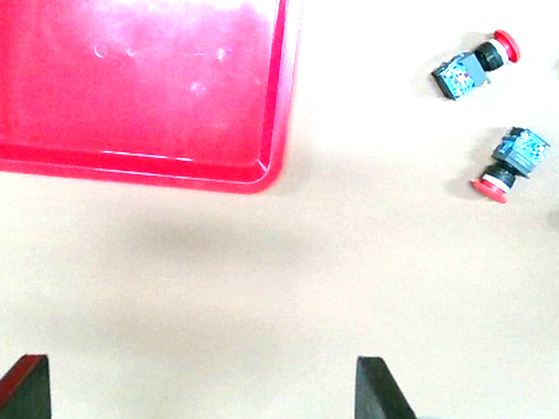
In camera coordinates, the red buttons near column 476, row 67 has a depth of 21 in.
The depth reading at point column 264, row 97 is 21 in.
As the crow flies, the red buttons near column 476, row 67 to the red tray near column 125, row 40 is 14 in.
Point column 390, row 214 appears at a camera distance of 23 in.
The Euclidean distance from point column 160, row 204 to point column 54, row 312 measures 7 in.
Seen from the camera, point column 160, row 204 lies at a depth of 22 in.
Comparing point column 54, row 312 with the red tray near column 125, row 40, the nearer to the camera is the red tray near column 125, row 40.
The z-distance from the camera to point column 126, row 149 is 21 in.
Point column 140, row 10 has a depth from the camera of 20 in.
